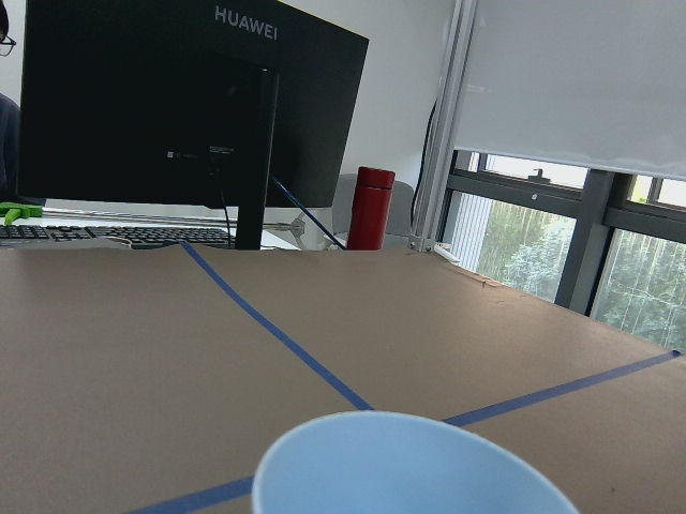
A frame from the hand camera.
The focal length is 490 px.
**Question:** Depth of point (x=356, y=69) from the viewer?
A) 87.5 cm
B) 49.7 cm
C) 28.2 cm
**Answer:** A)

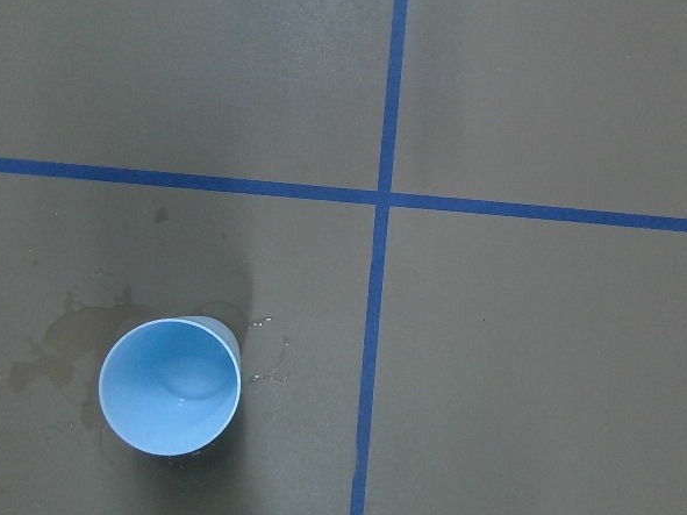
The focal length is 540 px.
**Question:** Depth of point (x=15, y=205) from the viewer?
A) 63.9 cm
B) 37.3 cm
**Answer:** B)

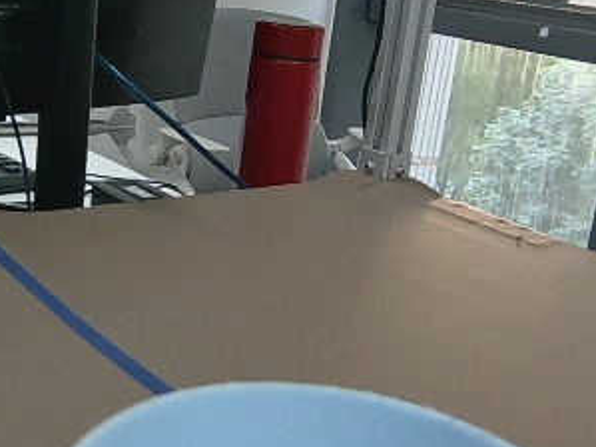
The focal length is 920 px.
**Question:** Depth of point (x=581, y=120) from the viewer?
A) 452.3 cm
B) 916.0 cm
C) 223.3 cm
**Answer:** C)

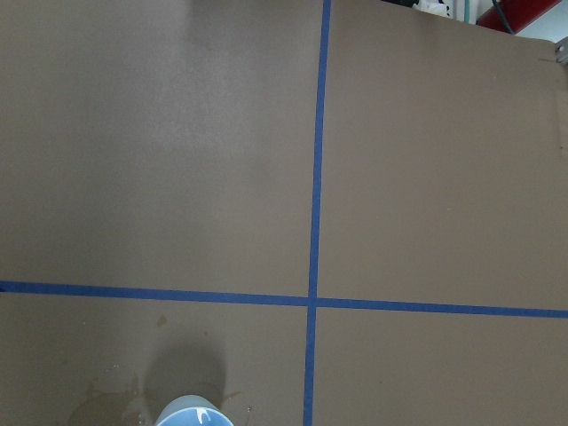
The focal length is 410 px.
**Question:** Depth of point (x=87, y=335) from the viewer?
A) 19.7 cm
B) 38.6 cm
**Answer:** B)

